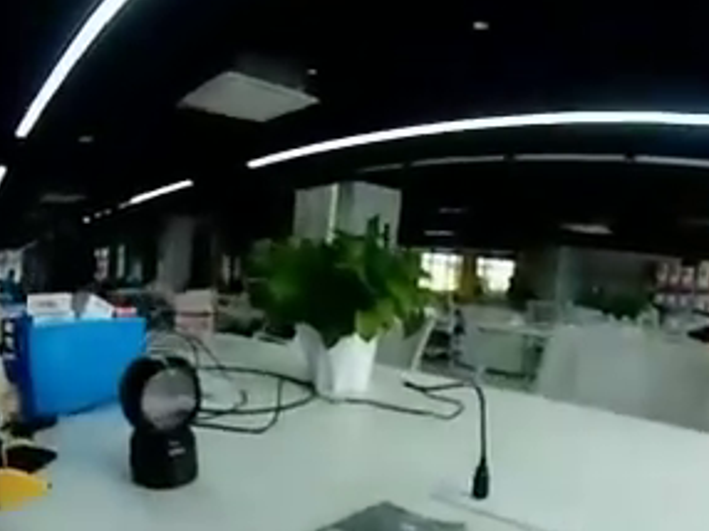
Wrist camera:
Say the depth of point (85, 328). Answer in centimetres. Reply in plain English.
Relative to the camera, point (85, 328) sits at a depth of 78.1 centimetres.

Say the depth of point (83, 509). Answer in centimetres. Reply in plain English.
Relative to the camera, point (83, 509) sits at a depth of 43.9 centimetres.

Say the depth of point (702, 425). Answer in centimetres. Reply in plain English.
Relative to the camera, point (702, 425) sits at a depth of 84.0 centimetres.

